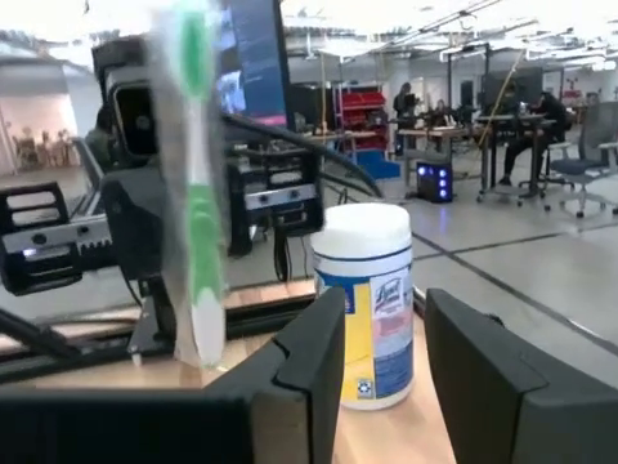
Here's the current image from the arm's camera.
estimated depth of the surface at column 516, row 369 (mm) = 61
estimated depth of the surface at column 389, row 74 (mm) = 5941
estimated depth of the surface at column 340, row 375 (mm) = 93
